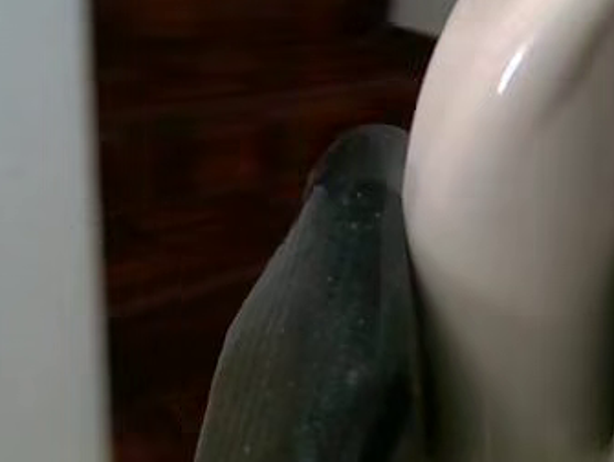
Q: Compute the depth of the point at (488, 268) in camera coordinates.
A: Around 2.4in.
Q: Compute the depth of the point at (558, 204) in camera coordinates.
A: Around 2.3in.
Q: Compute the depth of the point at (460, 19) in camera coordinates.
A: Around 2.4in.
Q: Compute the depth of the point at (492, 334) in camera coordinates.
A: Around 2.5in.
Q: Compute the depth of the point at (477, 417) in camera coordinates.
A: Around 2.7in.
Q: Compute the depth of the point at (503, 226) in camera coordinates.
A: Around 2.3in.
